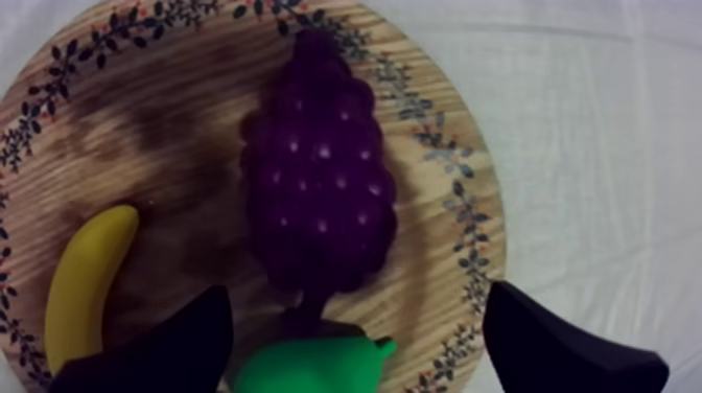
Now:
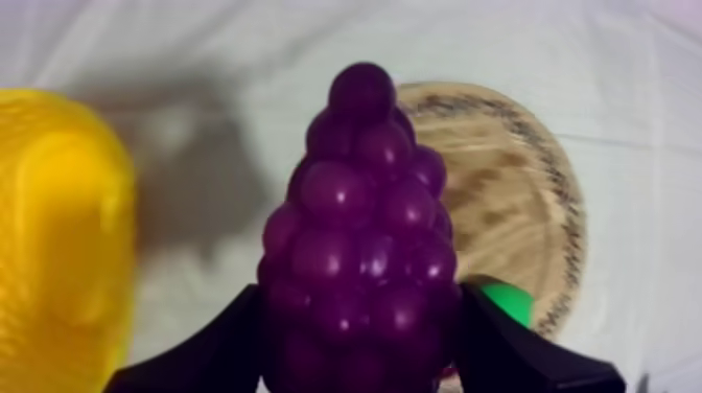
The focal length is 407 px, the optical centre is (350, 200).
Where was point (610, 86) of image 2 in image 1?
out of view
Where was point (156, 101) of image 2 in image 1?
out of view
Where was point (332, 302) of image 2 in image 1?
moved
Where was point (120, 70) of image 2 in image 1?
out of view
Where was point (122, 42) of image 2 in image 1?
out of view
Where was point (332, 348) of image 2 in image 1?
moved
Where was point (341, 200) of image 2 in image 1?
moved
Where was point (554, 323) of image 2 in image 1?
[443, 380]
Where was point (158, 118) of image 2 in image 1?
out of view
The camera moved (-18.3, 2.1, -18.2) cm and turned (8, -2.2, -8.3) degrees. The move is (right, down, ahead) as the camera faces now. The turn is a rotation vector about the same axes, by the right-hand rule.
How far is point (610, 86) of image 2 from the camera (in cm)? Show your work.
Match in image 1: out of view, so can't triangulate
Estimated depth ≈ 43.2 cm
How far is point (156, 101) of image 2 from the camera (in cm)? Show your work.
Match in image 1: out of view, so can't triangulate
Estimated depth ≈ 33.4 cm
